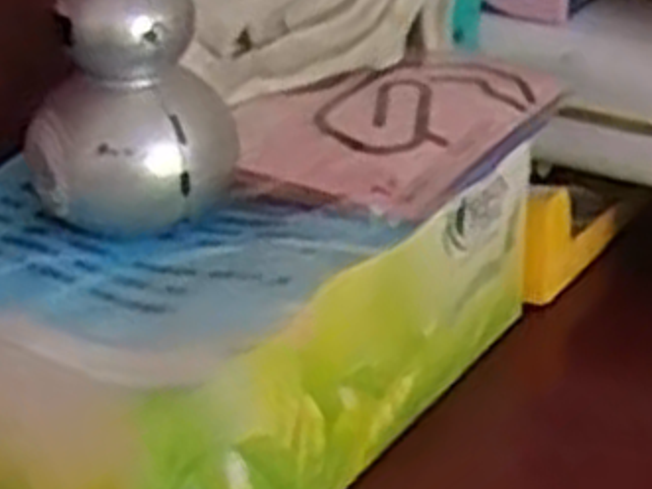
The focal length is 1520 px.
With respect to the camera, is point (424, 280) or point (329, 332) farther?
point (424, 280)

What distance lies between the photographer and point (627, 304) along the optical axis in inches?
26.32

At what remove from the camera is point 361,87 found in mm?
550

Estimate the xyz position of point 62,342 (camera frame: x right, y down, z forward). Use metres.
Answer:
(-0.071, 0.026, 0.419)

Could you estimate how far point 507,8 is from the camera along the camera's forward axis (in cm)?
66.8

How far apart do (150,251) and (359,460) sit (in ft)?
0.363

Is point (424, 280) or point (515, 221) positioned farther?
point (515, 221)

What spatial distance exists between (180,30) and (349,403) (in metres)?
0.134

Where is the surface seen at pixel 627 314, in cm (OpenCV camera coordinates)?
(13.3, 3.1, 66.4)

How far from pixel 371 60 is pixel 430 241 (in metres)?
0.081

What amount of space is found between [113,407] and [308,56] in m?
0.197

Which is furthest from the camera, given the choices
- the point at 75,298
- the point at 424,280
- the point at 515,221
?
the point at 515,221

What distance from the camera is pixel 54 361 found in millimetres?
418

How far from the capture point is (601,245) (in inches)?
26.86

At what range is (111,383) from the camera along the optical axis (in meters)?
0.412

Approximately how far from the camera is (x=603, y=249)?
2.247 ft

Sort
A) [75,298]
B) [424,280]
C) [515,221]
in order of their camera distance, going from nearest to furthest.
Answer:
[75,298] → [424,280] → [515,221]

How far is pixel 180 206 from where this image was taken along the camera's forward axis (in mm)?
473

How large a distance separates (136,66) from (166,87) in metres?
0.012

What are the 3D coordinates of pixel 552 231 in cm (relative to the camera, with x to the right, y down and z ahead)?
(9.6, -0.5, 64.0)

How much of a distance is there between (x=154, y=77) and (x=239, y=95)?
0.279ft

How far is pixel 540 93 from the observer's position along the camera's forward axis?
54.7 cm
